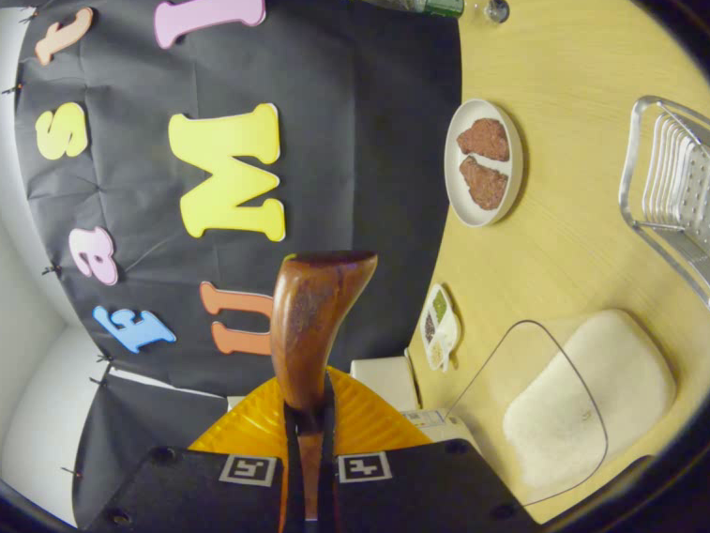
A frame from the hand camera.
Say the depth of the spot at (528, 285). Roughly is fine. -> 0.33 metres
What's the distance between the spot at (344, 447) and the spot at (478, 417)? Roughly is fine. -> 0.45 metres
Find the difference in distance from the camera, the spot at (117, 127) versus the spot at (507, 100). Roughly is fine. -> 0.20 metres
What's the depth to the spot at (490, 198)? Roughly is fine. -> 0.38 metres
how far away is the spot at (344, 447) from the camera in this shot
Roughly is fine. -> 0.08 metres
